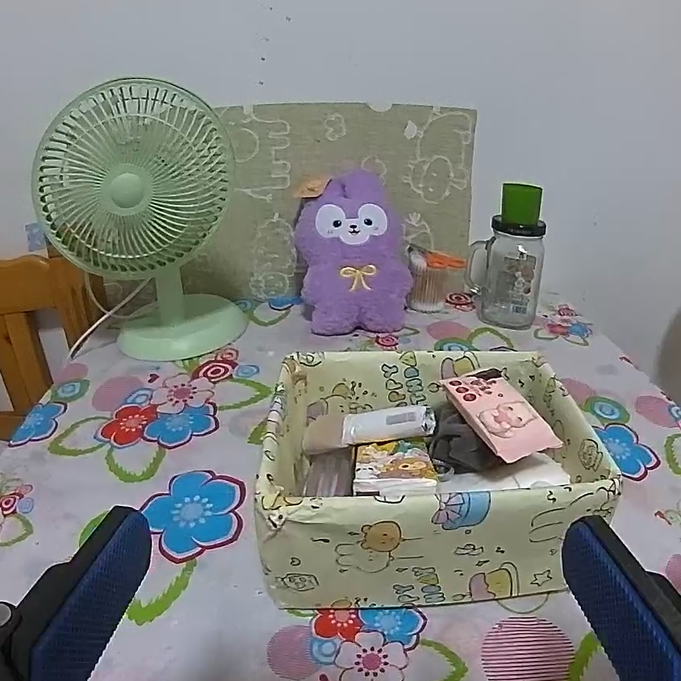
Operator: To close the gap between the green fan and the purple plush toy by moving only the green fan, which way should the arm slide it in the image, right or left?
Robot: right
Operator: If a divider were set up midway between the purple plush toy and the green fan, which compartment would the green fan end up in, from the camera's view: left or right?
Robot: left
